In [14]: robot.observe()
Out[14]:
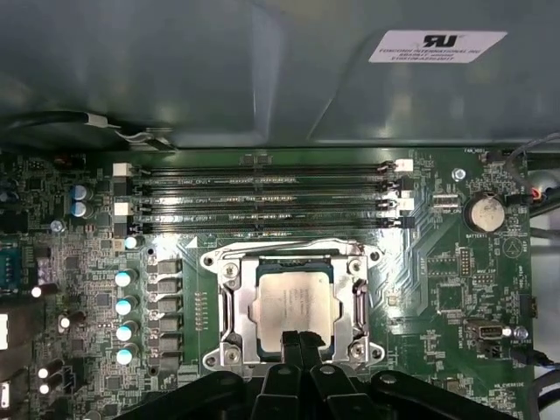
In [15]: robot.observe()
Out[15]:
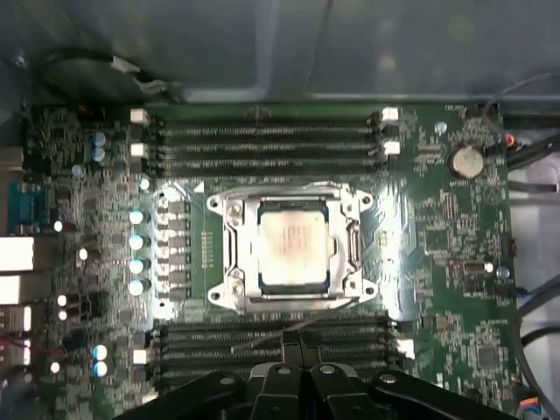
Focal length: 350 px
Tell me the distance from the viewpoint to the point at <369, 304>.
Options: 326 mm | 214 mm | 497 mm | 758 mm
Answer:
214 mm
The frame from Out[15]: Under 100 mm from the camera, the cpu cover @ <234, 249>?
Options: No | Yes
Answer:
No
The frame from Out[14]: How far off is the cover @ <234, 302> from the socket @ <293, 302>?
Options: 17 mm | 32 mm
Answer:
32 mm
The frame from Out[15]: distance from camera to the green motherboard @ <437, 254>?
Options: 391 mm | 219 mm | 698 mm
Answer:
219 mm
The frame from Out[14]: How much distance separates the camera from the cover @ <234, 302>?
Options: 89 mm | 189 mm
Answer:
189 mm
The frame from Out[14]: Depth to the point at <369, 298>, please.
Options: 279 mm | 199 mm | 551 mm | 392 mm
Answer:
199 mm
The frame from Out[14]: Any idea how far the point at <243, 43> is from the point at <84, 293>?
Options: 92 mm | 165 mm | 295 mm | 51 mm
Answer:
165 mm
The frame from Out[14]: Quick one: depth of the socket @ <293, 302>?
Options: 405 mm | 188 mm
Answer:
188 mm
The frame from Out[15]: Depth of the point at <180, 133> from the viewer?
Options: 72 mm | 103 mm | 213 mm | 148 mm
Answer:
213 mm
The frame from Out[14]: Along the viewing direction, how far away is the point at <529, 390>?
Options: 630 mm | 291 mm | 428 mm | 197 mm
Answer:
197 mm
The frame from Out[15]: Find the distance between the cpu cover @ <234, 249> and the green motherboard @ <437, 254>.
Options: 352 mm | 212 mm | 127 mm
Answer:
127 mm
